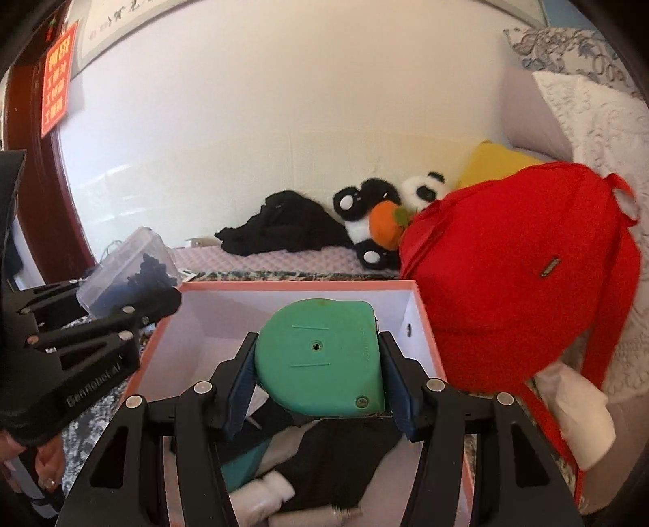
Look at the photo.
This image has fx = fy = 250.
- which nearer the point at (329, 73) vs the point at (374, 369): The point at (374, 369)
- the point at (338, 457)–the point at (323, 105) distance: 73.0 cm
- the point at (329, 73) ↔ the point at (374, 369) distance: 69.1 cm
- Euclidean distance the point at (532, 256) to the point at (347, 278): 37.3 cm
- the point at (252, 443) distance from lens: 23.4 cm
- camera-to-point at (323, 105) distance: 55.3 cm
